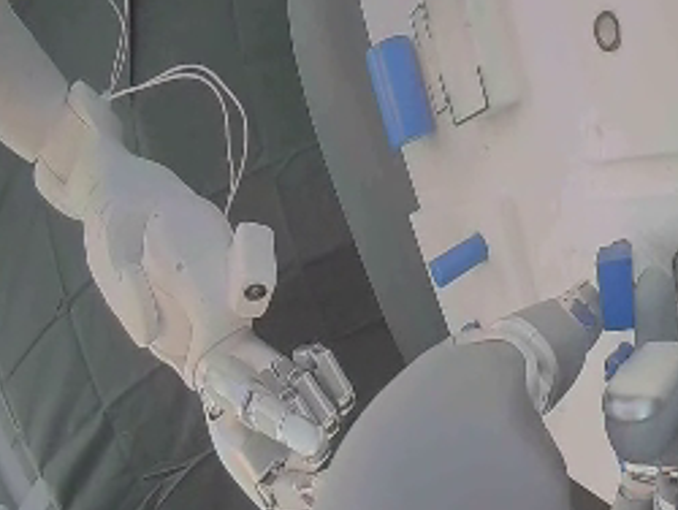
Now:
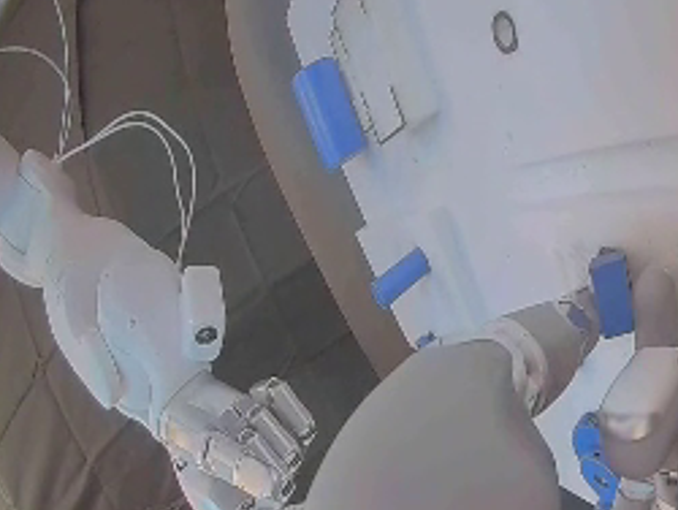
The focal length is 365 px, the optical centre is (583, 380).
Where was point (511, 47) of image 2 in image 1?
[612, 45]
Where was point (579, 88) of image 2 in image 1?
[677, 93]
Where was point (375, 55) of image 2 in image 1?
[462, 35]
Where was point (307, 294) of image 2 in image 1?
[341, 277]
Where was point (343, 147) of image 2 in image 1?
[409, 127]
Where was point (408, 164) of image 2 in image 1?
[477, 150]
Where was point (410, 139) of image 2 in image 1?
[484, 126]
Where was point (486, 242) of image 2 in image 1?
[554, 235]
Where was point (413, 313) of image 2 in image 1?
[460, 301]
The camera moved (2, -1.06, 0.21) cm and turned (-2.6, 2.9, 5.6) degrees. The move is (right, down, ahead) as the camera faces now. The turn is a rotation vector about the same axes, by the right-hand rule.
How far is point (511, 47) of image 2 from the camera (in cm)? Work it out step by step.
In image 1: (612, 45)
Lens distortion: too large to triangulate
Depth by eye ≈ 10.7 cm
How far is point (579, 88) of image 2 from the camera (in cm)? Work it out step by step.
In image 1: (677, 93)
Lens distortion: too large to triangulate
Depth by eye ≈ 10.3 cm
